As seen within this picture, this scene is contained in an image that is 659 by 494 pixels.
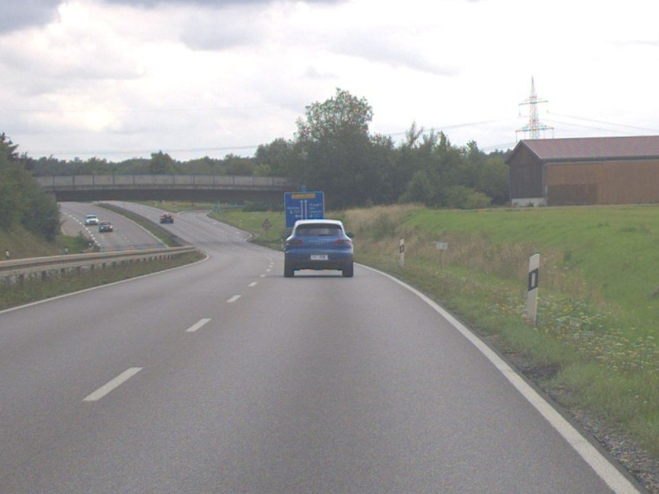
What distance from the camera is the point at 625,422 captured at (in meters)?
17.5

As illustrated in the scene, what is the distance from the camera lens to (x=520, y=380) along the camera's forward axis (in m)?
21.3

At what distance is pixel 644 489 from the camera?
42.7 feet

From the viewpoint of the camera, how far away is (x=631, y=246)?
62.8 meters

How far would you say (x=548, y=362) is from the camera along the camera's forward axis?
2428 centimetres

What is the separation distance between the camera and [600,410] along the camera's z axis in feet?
61.1

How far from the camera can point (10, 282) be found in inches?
1737
